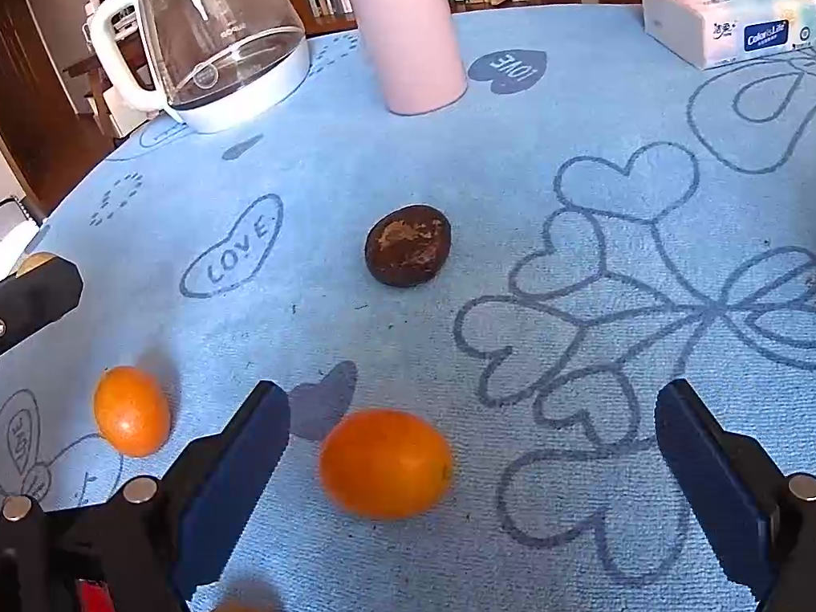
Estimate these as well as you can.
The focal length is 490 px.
If y counts upward from the bottom of the image, does min(y of the dark fruit at 408,246, y of the tissue pack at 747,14) equal the y of the dark fruit at 408,246?
Yes
If a detector's box slid from the dark fruit at 408,246 onto the tissue pack by mistake, did it slide right or left?
Right
If I push the tissue pack from its left side, will it move away from the centre or toward the centre of the photo?
Away from the centre
Suppose you tipped the photo onto its side so its top edge faced right. Which of the dark fruit at 408,246 or the tissue pack would sit nearer the right edge?
The tissue pack
